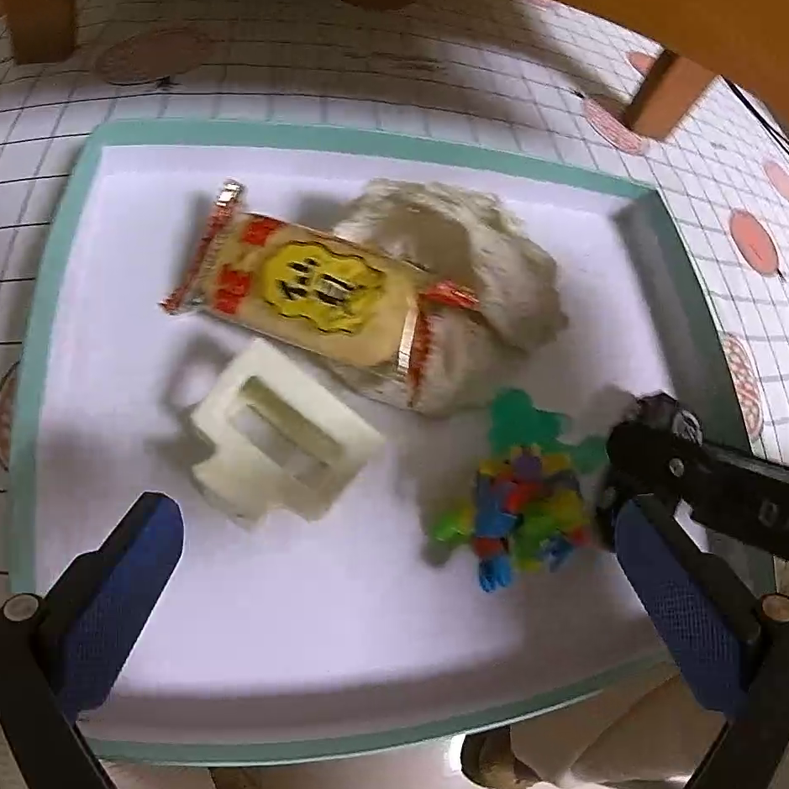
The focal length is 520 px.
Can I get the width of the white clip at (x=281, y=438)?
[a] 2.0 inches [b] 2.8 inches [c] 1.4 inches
a

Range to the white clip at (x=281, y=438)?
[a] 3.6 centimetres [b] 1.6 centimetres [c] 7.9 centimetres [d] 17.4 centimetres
d

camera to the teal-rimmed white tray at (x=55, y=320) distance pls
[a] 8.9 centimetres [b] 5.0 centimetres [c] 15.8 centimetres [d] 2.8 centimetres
c

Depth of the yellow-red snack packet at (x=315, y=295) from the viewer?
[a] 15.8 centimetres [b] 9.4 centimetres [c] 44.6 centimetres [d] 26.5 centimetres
a

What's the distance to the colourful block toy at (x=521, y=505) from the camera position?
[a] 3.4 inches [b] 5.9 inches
b

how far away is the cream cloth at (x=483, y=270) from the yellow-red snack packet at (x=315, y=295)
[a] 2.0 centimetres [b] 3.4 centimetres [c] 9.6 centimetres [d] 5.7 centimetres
d

